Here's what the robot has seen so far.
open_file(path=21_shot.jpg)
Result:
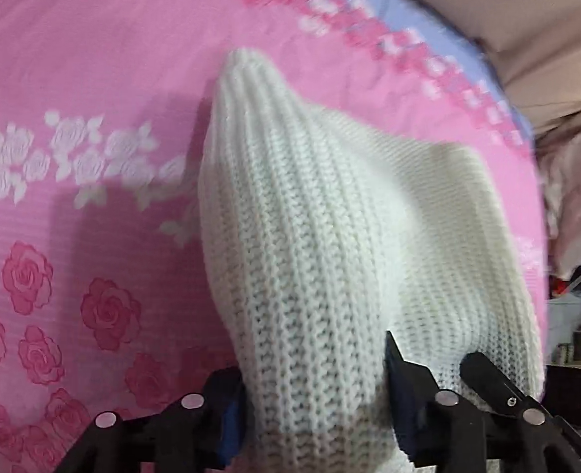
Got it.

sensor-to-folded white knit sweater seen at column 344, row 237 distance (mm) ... 102
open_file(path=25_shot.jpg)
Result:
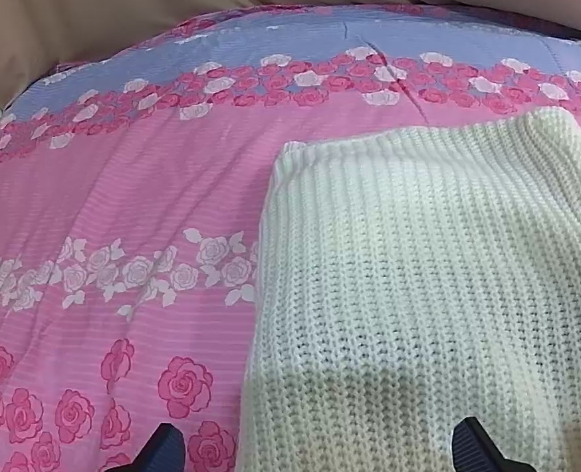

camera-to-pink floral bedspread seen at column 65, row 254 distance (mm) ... 303
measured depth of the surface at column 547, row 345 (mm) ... 152
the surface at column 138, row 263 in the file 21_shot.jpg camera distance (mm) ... 161
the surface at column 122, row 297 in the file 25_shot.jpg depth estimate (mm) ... 275
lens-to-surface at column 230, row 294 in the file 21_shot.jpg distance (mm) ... 101
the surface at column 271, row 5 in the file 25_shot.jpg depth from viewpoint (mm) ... 653
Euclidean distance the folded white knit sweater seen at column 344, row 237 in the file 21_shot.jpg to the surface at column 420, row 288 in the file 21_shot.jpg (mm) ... 75
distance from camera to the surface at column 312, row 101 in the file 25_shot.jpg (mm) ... 400
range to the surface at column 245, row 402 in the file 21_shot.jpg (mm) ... 87
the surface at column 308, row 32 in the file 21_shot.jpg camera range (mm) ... 266
